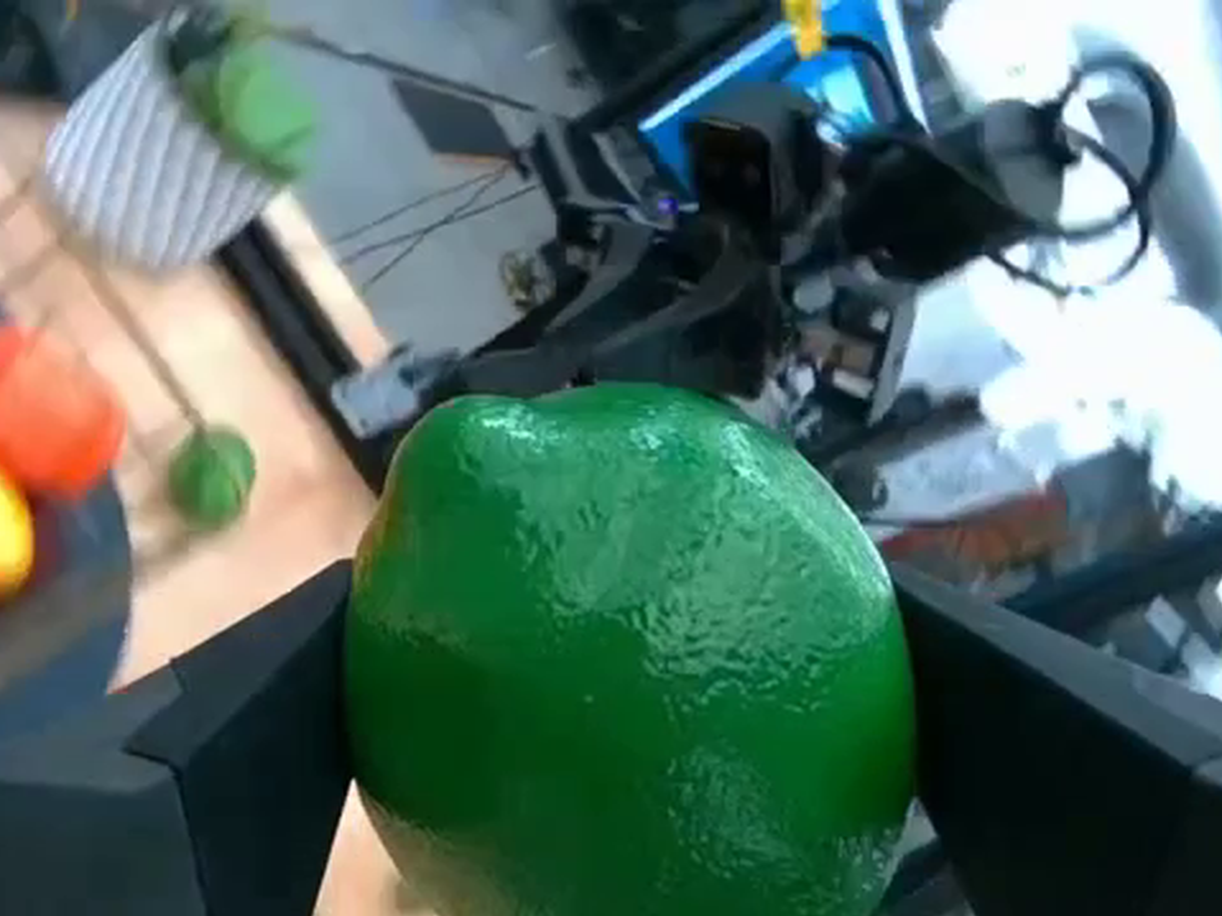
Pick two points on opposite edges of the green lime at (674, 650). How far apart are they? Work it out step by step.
Physical span ≈ 5.7 cm
Opposite edges: (345, 650), (906, 650)
Apparent span = 906 − 345 = 561 px
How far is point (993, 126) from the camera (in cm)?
33.6
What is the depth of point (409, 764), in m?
0.079
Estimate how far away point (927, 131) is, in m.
0.361
